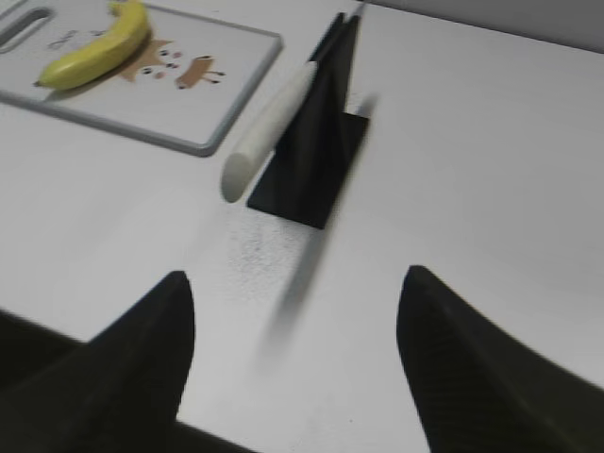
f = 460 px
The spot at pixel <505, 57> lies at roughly 57.2 cm from the camera.
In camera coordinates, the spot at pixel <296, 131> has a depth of 34.1 cm.
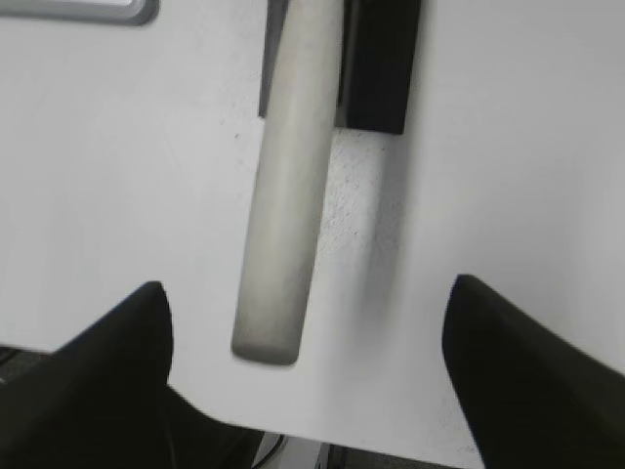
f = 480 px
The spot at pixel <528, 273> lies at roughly 25.6 cm from the camera.
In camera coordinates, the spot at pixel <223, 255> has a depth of 27.1 cm.
